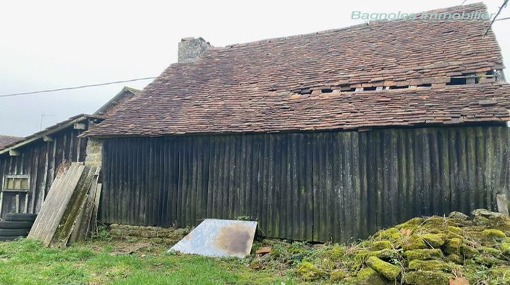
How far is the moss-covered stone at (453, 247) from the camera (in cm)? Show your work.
Edges: (443, 245), (462, 245)
Physical span ≈ 26.3 cm
Span in pixels = 462 − 443 = 19 px
Focal length ≈ 340 px
Distance = focal length × physical span ÷ span in pixels = 340 × 26.3 ÷ 19 = 470.6 cm
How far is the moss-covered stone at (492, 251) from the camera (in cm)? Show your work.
Edges: (480, 249), (501, 253)
Physical span ≈ 31.0 cm
Span in pixels = √((501 − 480)² + (253 − 249)²) = 21 px
Distance = focal length × physical span ÷ span in pixels = 340 × 31.0 ÷ 21 = 501.9 cm
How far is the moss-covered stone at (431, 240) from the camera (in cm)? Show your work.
Edges: (421, 237), (444, 239)
Physical span ≈ 34.5 cm
Span in pixels = √((444 − 421)² + (239 − 237)²) = 23 px
Distance = focal length × physical span ÷ span in pixels = 340 × 34.5 ÷ 23 = 510.0 cm
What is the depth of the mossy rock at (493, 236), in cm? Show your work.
Edges: (481, 233), (506, 237)
Physical span ≈ 39.0 cm
Span in pixels = √((506 − 481)² + (237 − 233)²) = 25 px
Distance = focal length × physical span ÷ span in pixels = 340 × 39.0 ÷ 25 = 530.4 cm
